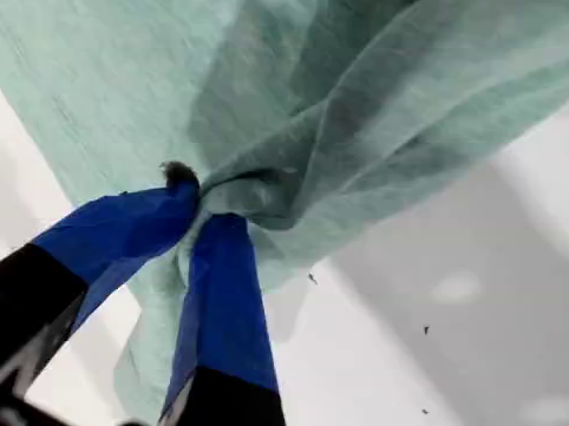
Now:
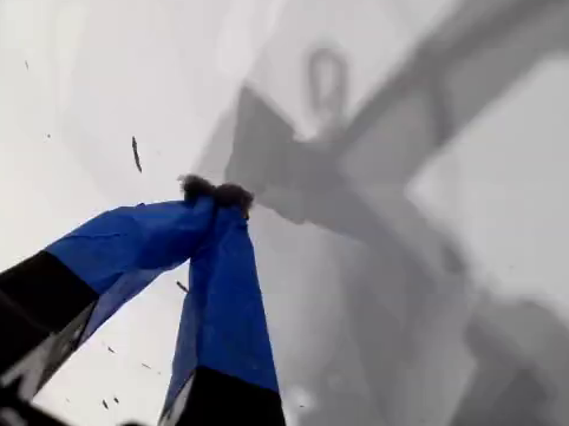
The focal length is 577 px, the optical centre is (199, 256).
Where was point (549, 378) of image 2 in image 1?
out of view
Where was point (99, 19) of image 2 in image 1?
out of view
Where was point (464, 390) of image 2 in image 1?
out of view
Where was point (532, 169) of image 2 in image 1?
out of view
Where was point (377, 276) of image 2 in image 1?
out of view
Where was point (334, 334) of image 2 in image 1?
out of view
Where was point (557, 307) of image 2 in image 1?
out of view
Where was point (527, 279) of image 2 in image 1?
out of view
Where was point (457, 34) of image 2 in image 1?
out of view
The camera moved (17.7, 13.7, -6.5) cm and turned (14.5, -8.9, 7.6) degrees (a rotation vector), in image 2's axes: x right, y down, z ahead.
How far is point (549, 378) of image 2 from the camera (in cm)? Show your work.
Same point in image 1: out of view, so can't triangulate
Estimated depth ≈ 11.6 cm
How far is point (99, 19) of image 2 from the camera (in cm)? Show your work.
Same point in image 1: out of view, so can't triangulate
Estimated depth ≈ 17.9 cm
